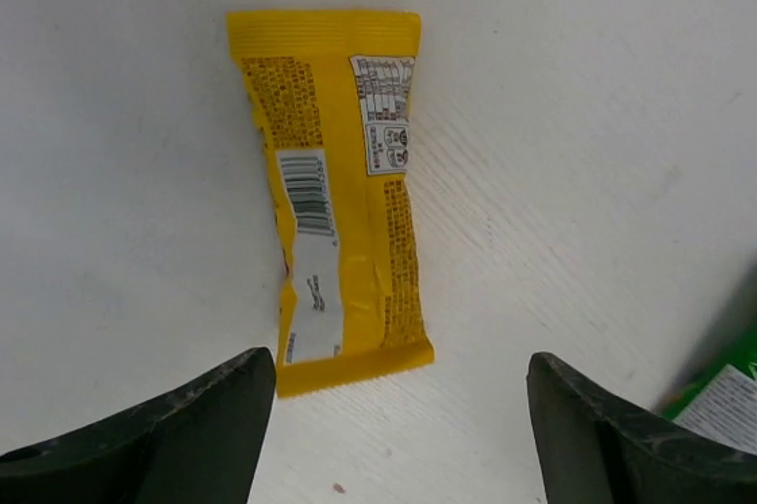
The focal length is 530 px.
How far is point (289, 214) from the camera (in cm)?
19.0
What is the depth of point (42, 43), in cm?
17.7
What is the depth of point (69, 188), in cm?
19.3
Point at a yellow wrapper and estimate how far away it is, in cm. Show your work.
Location: (326, 72)
Edges: (323, 11), (353, 380)
Size in the image = √((353 − 323)² + (380 − 11)²) = 370 px
Real size ≈ 13.3 cm
Depth = focal length × real size ÷ size in the image = 530 × 13.3 ÷ 370 = 19.1 cm
